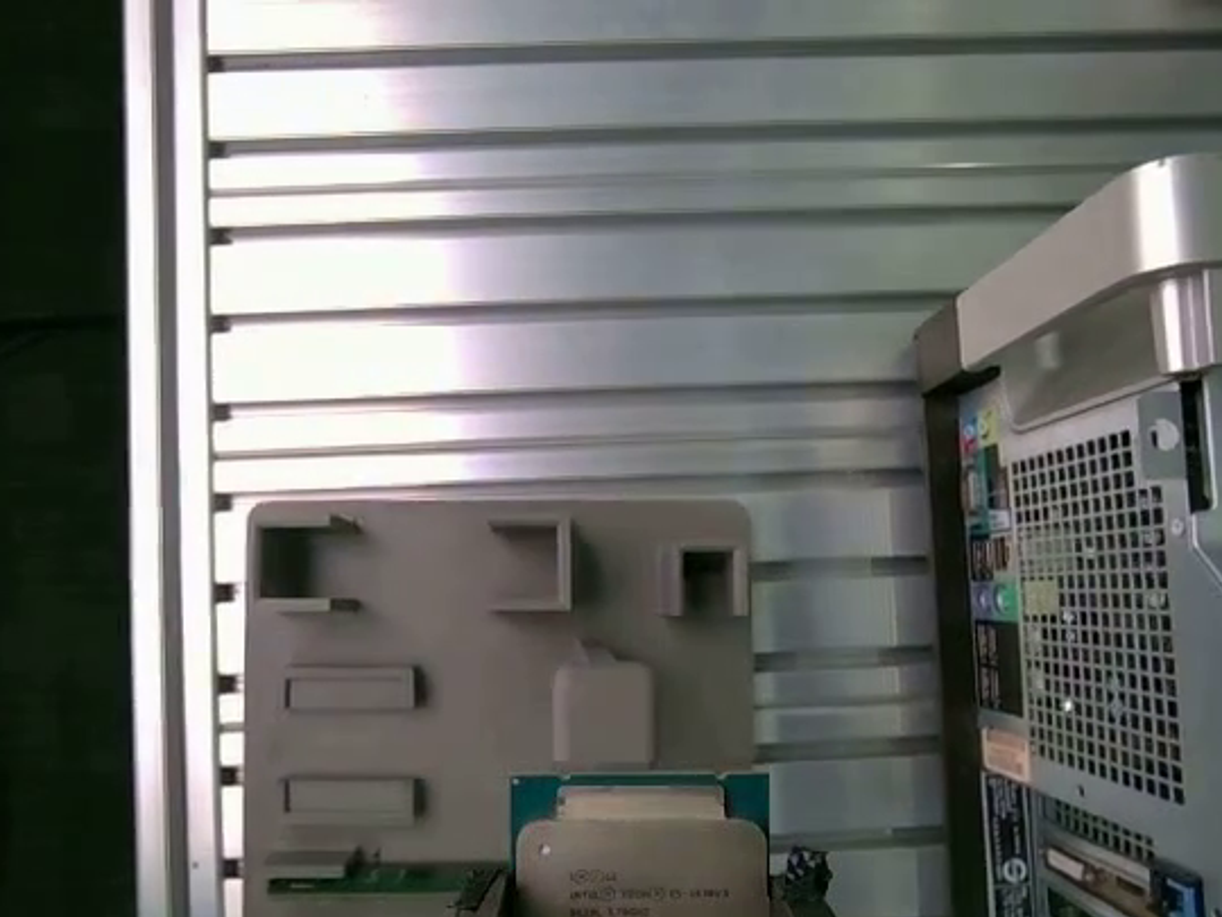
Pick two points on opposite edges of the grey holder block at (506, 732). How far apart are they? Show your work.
Physical size ≈ 21.9 cm
Opposite edges: (245, 732), (754, 732)
Size in the image = 754 - 245 = 509 px
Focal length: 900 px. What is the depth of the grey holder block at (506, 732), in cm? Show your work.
Depth = focal length * physical size / size in the image = 900 * 21.9 / 509 = 38.7 cm
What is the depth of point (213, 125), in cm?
40.1
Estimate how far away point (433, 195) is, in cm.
40.1
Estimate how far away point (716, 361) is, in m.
0.400
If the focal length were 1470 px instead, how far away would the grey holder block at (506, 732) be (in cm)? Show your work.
Depth = focal length * physical size / size in the image = 1470 * 21.9 / 509 = 63.2 cm
